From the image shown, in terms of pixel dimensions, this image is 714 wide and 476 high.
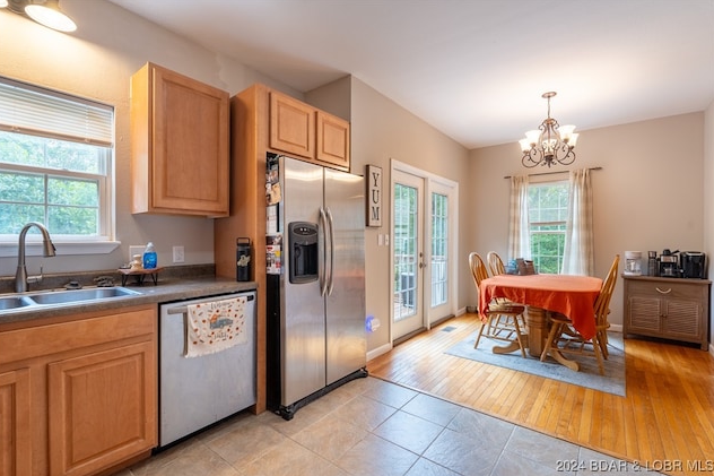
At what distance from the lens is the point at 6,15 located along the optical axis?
1.75 metres

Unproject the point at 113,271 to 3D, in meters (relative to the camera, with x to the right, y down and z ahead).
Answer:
(-1.56, 0.22, 2.07)

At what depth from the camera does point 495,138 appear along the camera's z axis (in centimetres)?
489

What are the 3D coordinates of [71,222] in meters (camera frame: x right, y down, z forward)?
(-1.76, -0.10, 1.99)

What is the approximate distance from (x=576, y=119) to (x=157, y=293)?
483 cm

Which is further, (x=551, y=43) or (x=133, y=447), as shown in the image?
(x=551, y=43)

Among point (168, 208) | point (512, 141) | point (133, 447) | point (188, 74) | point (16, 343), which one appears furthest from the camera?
point (512, 141)

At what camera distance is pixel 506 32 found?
2359mm

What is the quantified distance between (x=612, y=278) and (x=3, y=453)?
4.02m

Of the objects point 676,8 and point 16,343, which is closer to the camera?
point 16,343

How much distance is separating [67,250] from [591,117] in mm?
5274

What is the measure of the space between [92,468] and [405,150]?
356cm

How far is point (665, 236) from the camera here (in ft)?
13.1

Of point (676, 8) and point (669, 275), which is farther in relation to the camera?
point (669, 275)

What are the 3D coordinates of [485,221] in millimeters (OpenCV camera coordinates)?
(2082, -275, 5279)

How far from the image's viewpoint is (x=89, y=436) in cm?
151

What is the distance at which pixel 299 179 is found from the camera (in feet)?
7.42

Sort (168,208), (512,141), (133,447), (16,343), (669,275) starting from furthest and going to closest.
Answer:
1. (512,141)
2. (669,275)
3. (168,208)
4. (133,447)
5. (16,343)

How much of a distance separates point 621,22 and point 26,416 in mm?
3992

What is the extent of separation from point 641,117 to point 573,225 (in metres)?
1.49

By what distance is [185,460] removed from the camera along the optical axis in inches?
69.3

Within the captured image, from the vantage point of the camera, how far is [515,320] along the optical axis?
331 centimetres

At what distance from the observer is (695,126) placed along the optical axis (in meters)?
3.83
